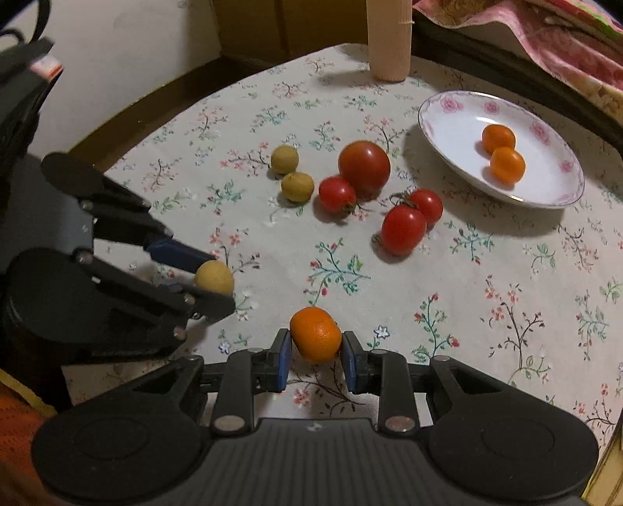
| depth reading for the orange at (315, 335) (cm) | 13.1 |
| camera distance difference the spot at pixel (321, 27) vs the plate at (440, 129) (cm) | 35.3 |
| distance from camera to the spot at pixel (112, 220) (cm) | 13.0 |
| Euclidean distance the orange at (315, 335) to the plate at (440, 129) (cm) | 24.4 |
| front-most of the spot at pixel (504, 206), the spot at pixel (112, 386) | spot at pixel (112, 386) |
